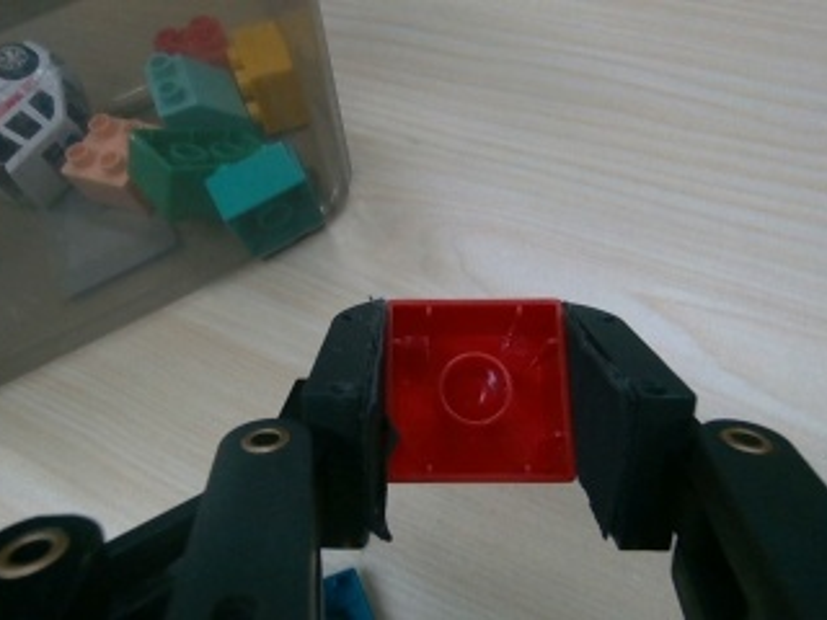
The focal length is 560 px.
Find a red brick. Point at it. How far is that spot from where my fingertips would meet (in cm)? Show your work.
Where the fingertips would meet: pixel (469, 342), depth ≈ 11.2 cm
Red brick: pixel (476, 391), depth ≈ 9.7 cm
Ahead = object depth − fingertip depth = 9.7 − 11.2 = -1.5 cm
Right of the fingertips ≈ 0.0 cm
Down from the fingertips ≈ 0.8 cm
Total distance = √(ahead² + right² + down²) = √((-1.5)² + 0.0² + 0.8²) = 1.7 cm
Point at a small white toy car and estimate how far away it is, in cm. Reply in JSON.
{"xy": [3, 112], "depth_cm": 21.7}
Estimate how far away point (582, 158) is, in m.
0.229
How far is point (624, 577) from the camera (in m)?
0.159
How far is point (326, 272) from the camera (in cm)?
21.7
